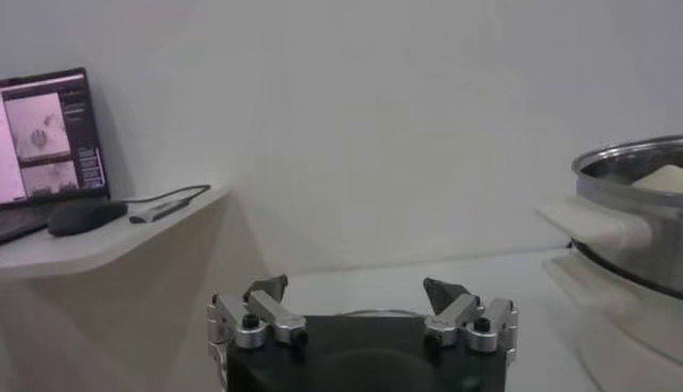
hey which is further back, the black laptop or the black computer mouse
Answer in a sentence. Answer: Between the black laptop and the black computer mouse, the greater distance from the camera belongs to the black laptop.
